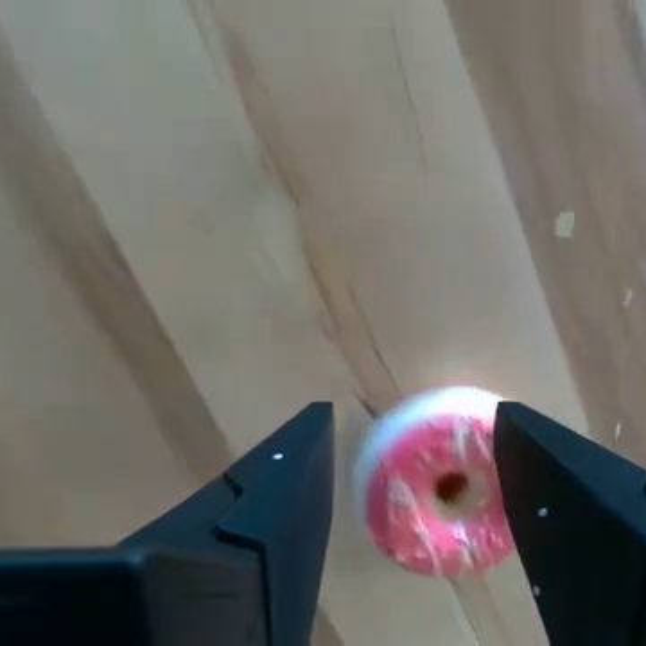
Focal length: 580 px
Query: How far are the tips of the gripper jaws from the pink donut seen at <440, 485>? [inches]
Result: 1.4 inches
